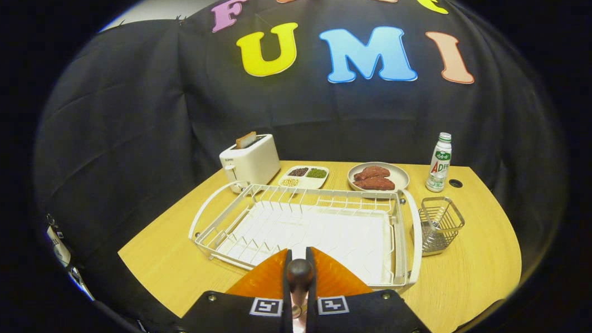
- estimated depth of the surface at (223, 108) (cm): 88.7
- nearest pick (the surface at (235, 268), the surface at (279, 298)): surface at (279, 298)
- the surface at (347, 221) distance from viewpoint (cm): 40.2
